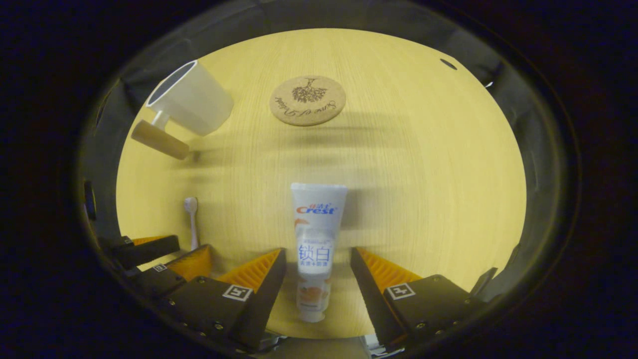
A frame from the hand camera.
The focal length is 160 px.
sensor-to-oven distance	no oven in this image
